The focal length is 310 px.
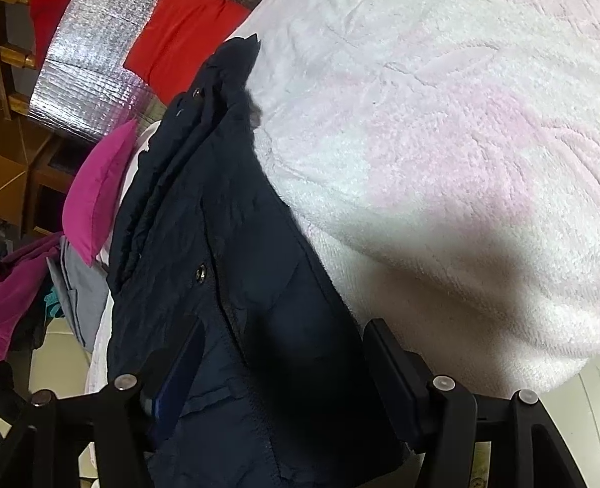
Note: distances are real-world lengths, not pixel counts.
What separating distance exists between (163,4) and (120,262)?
83.5 centimetres

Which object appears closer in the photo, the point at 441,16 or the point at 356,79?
the point at 441,16

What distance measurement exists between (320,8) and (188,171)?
23.7 centimetres

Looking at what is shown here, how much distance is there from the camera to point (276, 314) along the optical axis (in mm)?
160

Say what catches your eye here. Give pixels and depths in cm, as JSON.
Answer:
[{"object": "blanket", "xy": [476, 126], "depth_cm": 11.4}, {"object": "jacket", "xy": [220, 266], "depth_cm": 20.2}]

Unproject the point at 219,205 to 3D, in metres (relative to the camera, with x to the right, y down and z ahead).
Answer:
(-0.059, -0.028, 0.219)

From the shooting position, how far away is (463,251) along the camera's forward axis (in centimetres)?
11.0

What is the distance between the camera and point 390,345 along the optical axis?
3.81 inches

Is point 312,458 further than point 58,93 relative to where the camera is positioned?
No

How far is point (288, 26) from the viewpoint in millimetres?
322

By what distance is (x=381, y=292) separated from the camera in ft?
0.45

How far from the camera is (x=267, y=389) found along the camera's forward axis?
0.475ft

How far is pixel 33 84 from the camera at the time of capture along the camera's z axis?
75.2cm

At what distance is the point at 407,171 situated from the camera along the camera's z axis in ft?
0.45

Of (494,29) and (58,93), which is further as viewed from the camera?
(58,93)

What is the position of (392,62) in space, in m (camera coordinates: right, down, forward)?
(0.059, -0.111, 0.162)

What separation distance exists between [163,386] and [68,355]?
3.340 feet

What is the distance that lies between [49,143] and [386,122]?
4.458ft
